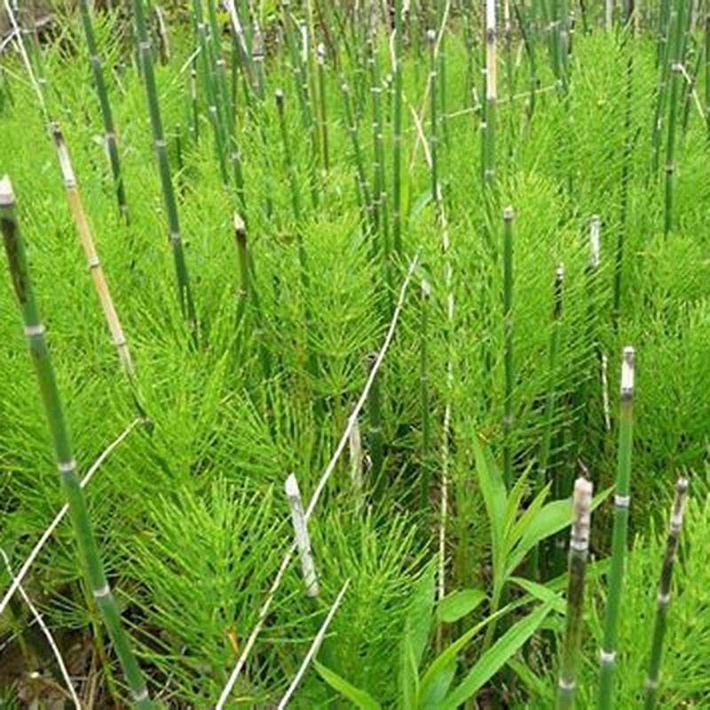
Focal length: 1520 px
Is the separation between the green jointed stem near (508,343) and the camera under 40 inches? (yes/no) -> No
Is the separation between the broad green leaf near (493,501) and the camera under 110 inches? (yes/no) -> Yes
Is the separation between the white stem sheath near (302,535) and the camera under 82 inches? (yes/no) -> Yes
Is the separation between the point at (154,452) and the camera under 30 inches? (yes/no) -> No
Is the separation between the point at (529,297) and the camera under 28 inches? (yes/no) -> No
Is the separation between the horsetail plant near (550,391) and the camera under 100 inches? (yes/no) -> Yes
